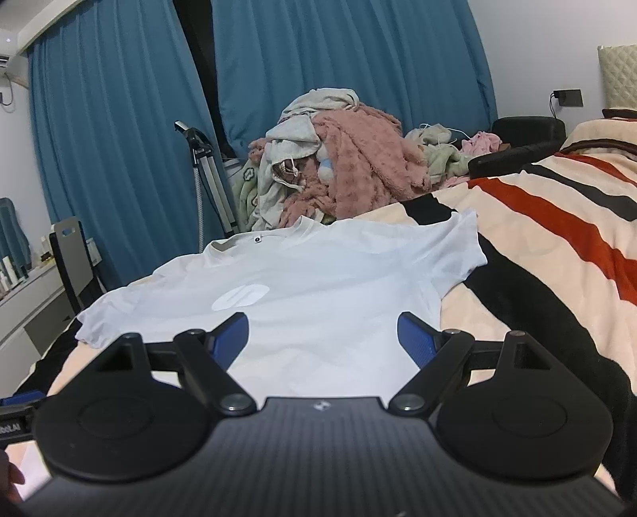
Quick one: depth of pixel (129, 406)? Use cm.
5 cm

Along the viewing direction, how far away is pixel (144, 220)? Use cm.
157 cm

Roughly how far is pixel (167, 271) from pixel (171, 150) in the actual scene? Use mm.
1217 mm

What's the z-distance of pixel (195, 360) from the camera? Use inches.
3 in

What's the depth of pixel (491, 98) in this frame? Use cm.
159 cm

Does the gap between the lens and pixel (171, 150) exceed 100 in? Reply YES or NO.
NO

